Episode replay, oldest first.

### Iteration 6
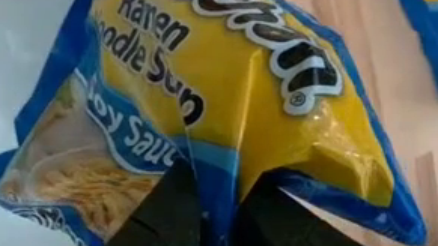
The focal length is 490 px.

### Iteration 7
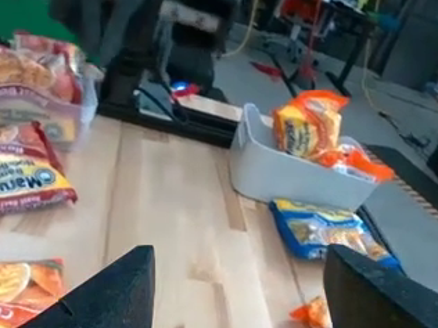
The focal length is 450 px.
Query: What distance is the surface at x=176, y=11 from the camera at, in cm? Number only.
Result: 34.2
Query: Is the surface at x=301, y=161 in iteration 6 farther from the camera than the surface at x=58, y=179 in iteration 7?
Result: no
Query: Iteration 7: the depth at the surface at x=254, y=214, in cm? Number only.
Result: 57.2
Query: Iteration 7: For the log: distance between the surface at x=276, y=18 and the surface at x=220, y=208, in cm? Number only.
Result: 393.5
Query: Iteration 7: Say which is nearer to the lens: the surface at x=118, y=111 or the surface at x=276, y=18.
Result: surface at x=118, y=111
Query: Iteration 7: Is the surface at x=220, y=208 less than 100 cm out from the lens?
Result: yes
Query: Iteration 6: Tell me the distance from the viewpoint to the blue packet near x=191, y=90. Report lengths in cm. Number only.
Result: 9.9
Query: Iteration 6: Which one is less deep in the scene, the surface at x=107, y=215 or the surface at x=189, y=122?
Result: surface at x=189, y=122
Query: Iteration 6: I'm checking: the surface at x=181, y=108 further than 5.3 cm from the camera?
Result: yes
